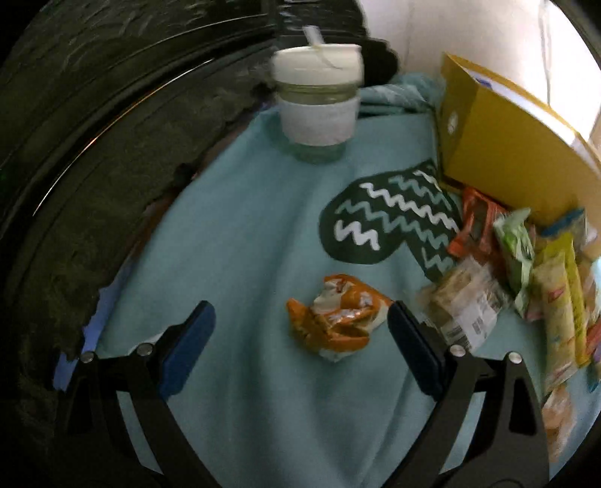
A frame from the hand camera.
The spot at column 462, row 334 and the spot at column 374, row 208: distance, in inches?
5.0 inches
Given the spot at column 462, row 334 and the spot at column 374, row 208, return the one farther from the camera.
the spot at column 374, row 208
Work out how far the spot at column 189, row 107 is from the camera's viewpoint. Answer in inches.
6.6 inches
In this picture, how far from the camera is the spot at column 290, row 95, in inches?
6.7 inches
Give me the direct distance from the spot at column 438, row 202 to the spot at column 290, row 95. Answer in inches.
6.6 inches
